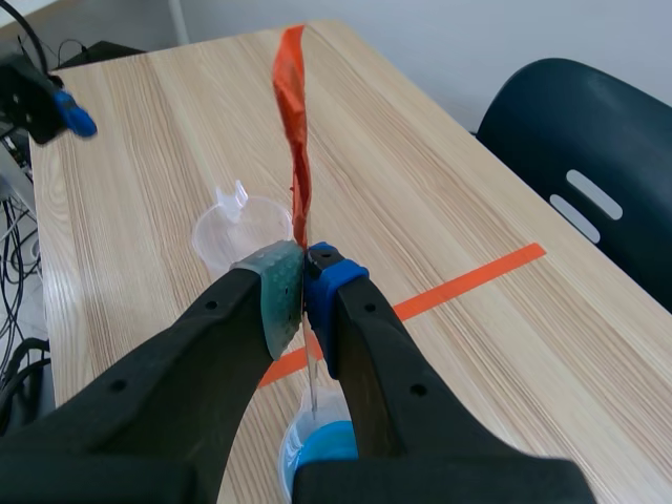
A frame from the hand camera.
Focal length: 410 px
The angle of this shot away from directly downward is 37°.
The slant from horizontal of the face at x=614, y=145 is 61°.
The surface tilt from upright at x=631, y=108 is 50°.
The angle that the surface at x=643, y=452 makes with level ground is 0°.
